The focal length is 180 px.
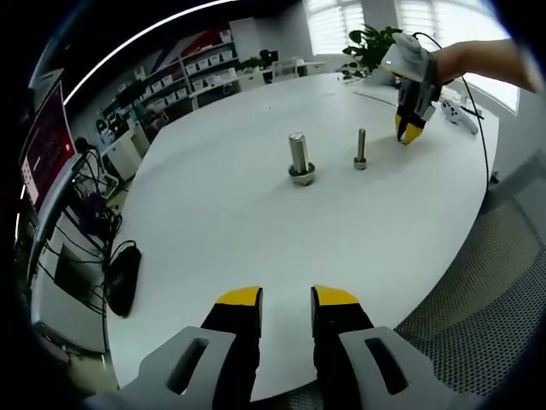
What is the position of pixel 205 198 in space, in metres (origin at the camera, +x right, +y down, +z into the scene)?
(-0.126, -0.015, 0.271)

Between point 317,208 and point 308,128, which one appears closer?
point 317,208

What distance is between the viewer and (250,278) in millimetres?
170

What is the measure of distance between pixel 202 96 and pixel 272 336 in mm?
4745

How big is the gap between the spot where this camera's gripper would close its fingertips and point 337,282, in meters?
0.062

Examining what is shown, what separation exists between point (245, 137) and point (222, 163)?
0.339ft

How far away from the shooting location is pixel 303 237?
19.2 cm

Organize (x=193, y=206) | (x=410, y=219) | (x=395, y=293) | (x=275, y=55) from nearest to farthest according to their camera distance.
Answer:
(x=395, y=293), (x=410, y=219), (x=193, y=206), (x=275, y=55)

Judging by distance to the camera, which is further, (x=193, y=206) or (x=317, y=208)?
(x=193, y=206)

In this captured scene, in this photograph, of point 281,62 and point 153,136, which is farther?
point 153,136

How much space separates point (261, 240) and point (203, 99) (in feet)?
15.264

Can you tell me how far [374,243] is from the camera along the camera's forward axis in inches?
6.67

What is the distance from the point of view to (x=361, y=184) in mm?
229

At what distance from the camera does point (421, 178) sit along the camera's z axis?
215 millimetres

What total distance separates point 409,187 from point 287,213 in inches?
6.95

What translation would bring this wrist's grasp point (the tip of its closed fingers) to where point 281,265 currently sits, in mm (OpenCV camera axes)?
(0, 7, 51)

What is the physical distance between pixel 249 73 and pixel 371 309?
11.000 ft

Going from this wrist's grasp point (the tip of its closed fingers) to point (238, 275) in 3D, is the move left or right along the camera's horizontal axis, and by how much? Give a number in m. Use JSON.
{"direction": "left", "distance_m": 0.044}

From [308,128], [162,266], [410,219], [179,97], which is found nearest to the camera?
[410,219]

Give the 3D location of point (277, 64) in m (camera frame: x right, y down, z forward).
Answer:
(-0.098, -2.511, 2.427)

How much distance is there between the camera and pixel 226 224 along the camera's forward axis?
0.226 m

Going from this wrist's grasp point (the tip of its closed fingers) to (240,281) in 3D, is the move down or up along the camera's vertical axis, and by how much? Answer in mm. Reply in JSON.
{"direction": "down", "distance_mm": 24}

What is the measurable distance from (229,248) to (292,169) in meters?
0.131

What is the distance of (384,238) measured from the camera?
0.556 ft

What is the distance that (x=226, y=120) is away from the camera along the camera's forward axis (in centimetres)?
53.6

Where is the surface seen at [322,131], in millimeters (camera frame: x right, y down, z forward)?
(83, -160, 350)

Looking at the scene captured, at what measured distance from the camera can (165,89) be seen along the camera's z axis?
3.544 m
